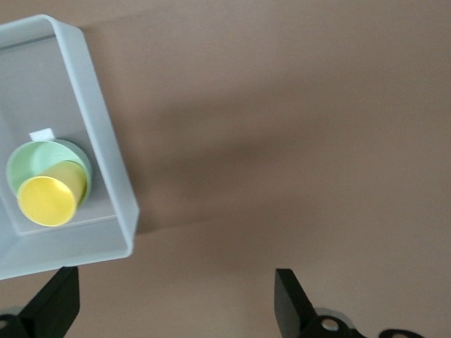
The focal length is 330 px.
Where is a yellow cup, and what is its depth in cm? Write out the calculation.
Pixel: (49, 196)
Edge pixels: (43, 172), (69, 221)
Size in the image = √((69 − 43)² + (221 − 172)²) = 55 px
Actual size ≈ 7.6 cm
Depth = focal length × actual size ÷ size in the image = 330 × 7.6 ÷ 55 = 45.6 cm
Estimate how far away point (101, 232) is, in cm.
52.6
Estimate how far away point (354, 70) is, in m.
0.467
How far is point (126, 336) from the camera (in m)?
0.635
